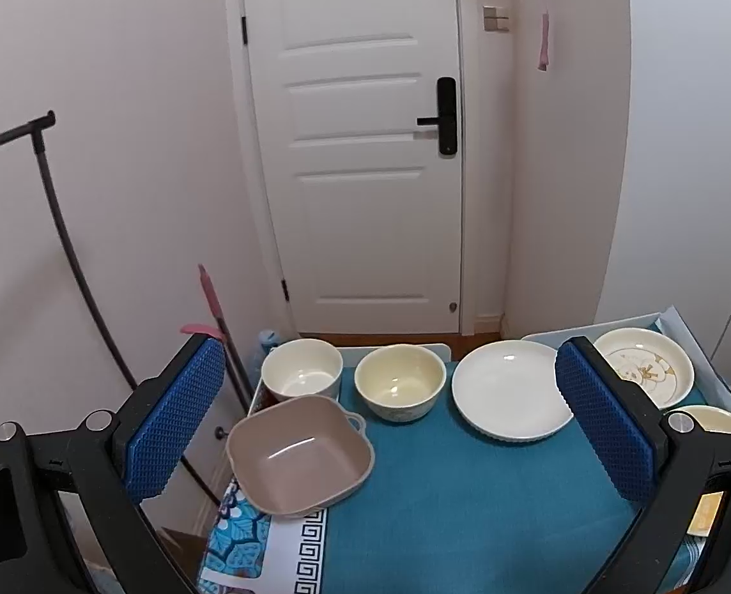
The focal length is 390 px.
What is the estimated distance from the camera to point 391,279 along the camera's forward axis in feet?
5.410

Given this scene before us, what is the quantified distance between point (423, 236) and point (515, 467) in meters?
1.138

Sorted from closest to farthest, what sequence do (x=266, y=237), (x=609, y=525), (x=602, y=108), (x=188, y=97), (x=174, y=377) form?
(x=174, y=377) < (x=609, y=525) < (x=602, y=108) < (x=188, y=97) < (x=266, y=237)

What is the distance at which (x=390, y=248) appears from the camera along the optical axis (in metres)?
1.576

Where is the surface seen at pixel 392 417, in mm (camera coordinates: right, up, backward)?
(39, -183, -574)

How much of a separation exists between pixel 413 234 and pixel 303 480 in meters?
1.177

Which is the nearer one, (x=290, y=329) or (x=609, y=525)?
(x=609, y=525)

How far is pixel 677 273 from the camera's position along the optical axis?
2.036ft

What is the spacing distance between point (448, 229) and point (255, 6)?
115.7cm

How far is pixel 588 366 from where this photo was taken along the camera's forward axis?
0.290ft

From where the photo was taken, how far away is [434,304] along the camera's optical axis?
1.676 metres

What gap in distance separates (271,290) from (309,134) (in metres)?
0.716

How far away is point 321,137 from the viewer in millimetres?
1373

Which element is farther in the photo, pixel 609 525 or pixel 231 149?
pixel 231 149

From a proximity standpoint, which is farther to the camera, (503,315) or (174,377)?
(503,315)

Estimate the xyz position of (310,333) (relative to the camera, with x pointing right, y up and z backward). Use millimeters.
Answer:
(-264, -178, -1868)

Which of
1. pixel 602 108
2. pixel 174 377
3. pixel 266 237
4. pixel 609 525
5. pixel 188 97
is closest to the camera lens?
pixel 174 377

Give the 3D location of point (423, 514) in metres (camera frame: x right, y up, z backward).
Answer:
(0.070, -0.284, -0.448)

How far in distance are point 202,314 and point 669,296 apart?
1.276m

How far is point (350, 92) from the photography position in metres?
1.266

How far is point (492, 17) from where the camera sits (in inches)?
40.82

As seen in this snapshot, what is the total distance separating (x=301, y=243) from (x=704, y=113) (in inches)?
58.19

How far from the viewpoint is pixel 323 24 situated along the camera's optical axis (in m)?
1.139
